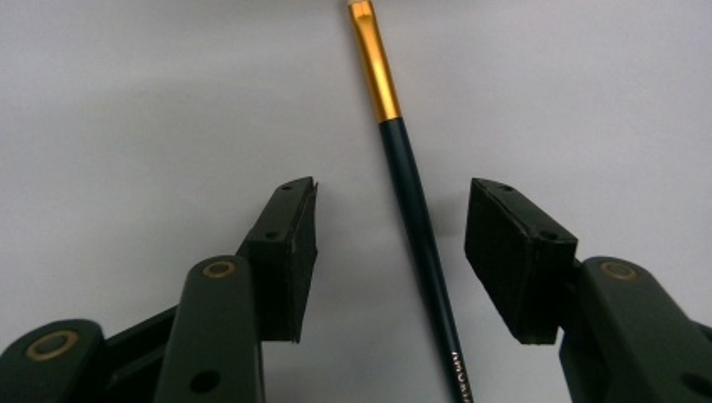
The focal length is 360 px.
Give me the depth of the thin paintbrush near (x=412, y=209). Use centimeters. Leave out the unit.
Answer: 10.7
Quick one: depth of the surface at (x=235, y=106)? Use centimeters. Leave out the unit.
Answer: 10.5
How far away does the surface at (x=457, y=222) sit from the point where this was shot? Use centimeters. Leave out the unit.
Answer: 11.3
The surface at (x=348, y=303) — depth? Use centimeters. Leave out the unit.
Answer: 11.0
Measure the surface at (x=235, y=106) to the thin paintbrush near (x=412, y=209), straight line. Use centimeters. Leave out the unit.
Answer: 5.9
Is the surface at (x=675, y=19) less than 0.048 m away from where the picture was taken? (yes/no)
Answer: no
